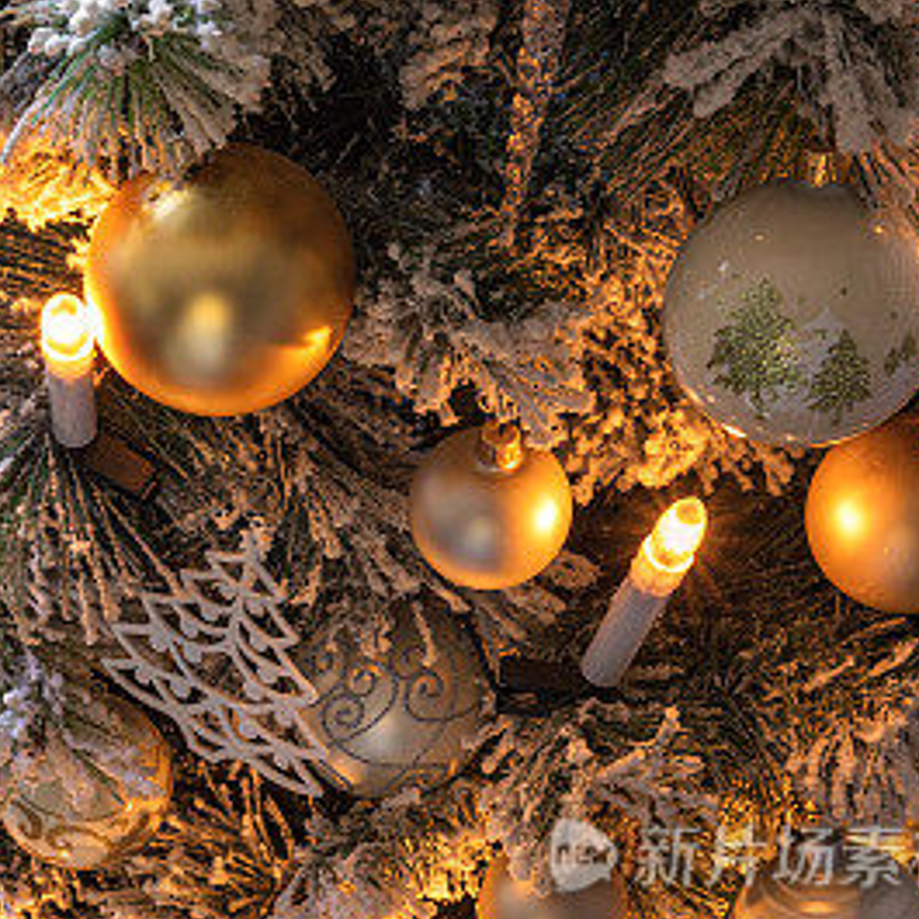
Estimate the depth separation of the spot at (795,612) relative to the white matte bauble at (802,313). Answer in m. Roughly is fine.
0.19 meters
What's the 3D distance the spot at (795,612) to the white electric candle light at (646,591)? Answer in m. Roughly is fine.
0.09 meters
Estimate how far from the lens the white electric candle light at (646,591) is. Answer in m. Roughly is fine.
0.86 meters
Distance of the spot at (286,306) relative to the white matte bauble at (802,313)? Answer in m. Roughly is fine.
0.15 meters
